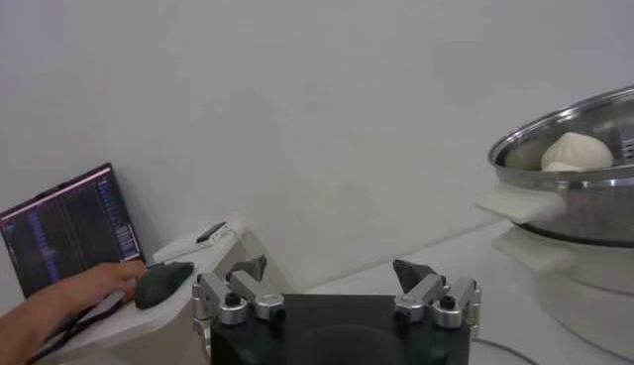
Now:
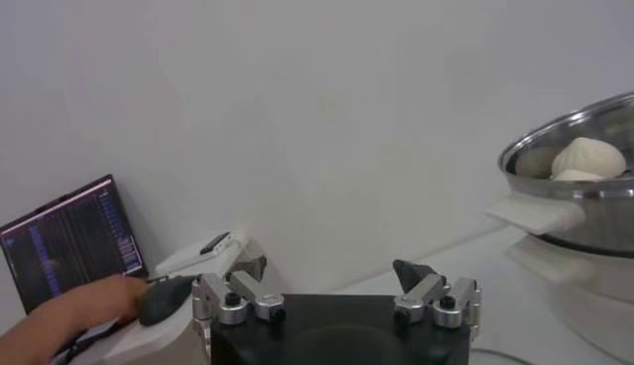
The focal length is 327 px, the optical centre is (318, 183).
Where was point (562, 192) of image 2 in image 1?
[546, 183]
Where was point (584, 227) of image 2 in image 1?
[567, 217]
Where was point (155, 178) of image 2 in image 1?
[153, 167]
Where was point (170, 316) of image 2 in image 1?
[165, 300]
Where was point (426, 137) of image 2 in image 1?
[421, 131]
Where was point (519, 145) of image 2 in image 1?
[510, 139]
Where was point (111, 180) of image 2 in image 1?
[110, 168]
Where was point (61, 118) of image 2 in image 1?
[61, 106]
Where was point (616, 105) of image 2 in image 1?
[604, 102]
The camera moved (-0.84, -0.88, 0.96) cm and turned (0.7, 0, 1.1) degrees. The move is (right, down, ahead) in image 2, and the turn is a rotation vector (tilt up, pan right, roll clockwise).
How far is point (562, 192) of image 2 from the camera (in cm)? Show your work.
In image 1: (546, 183)
Lens distortion: small
With the camera's turn undone = (546, 183) rotated by (-0.7, 0, -1.1) degrees = (546, 183)
Disparity in x = 546 − 562 = -16 px
Pixels from centre = 546 − 318 = 228 px
Depth = (focal length × move right − pixels from centre × move ahead) ÷ disparity = (327 × (-0.84) − 228 × 0.96) ÷ (-16) = (-274.68 − 218.88) ÷ (-16) = -493.56 ÷ (-16) = 30.8 cm
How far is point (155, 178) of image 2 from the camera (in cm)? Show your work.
In image 1: (153, 167)
Lens distortion: small
With the camera's turn undone = (153, 167) rotated by (-0.7, 0, -1.1) degrees = (153, 174)
Disparity in y = 174 − 178 = -4 px, too small to triangulate
Estimated depth ≈ 73.9 cm
